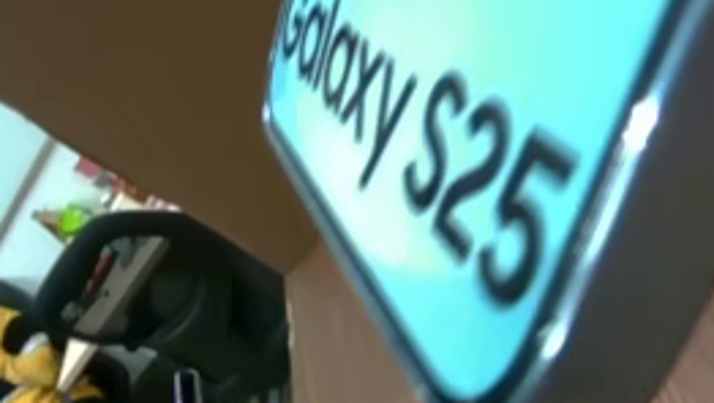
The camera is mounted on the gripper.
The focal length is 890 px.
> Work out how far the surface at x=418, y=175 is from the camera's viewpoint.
5.5 centimeters
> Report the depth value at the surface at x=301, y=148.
7.8 centimeters
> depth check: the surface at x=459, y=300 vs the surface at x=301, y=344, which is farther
The surface at x=301, y=344
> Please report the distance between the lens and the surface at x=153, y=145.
82.4 centimeters
